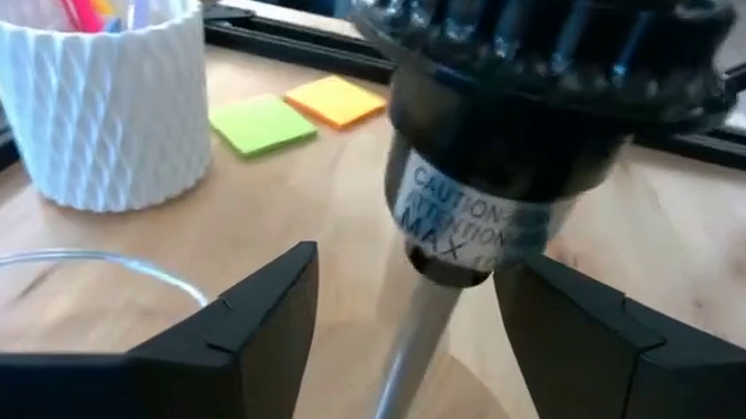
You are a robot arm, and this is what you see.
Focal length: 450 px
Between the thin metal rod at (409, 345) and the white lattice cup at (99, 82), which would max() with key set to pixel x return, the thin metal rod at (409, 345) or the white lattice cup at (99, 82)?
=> the thin metal rod
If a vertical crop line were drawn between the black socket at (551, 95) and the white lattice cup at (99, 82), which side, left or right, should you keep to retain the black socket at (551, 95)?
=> right
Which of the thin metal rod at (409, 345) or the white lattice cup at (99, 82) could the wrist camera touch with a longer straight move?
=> the white lattice cup
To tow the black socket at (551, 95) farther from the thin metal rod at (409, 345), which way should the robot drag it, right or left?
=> right
